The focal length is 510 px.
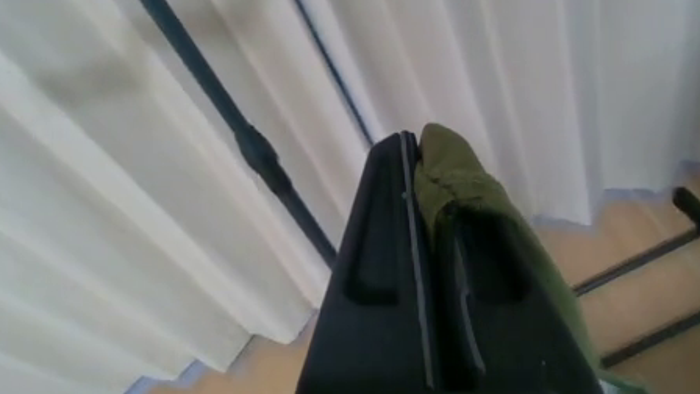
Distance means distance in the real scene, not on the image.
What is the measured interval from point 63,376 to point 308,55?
113.6cm

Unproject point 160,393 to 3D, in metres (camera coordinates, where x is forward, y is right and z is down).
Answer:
(1.467, -0.530, 0.550)

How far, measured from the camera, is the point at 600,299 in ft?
3.73

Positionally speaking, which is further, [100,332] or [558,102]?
[100,332]

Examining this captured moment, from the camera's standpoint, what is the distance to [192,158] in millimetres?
947

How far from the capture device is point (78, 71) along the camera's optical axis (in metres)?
0.76

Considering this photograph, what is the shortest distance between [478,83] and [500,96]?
101mm

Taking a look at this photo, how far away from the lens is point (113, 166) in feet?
2.81

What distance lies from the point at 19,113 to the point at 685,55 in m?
1.18

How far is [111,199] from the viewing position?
3.224 feet

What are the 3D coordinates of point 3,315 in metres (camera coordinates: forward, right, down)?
(1.150, -0.755, 0.257)

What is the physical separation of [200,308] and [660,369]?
1.04 m

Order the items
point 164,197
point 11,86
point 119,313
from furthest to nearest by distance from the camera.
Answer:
point 119,313, point 164,197, point 11,86

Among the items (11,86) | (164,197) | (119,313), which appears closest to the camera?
(11,86)

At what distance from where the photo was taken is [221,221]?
3.446 feet

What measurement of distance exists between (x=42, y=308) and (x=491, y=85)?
1.05 meters

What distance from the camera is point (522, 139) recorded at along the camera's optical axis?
1.07 metres

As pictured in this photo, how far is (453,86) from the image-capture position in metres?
0.89

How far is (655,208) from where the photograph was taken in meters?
1.21

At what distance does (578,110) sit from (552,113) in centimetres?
5.1

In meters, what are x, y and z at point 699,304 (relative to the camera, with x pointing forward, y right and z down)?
(1.051, 0.757, 0.233)

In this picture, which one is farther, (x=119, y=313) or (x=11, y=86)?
(x=119, y=313)

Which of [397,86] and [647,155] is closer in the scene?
[397,86]
